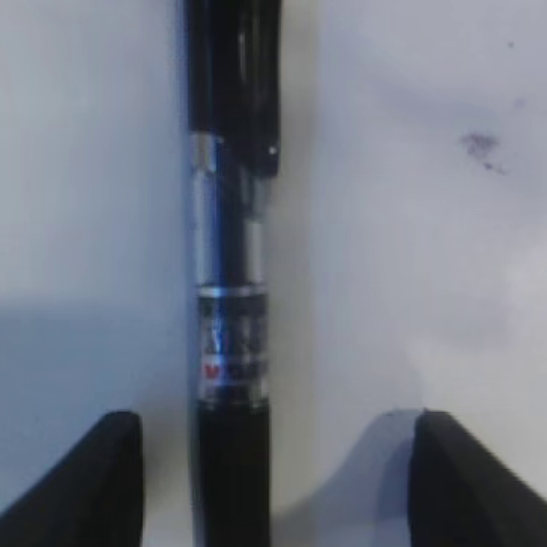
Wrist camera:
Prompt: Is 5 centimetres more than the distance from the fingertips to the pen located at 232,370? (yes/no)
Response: yes

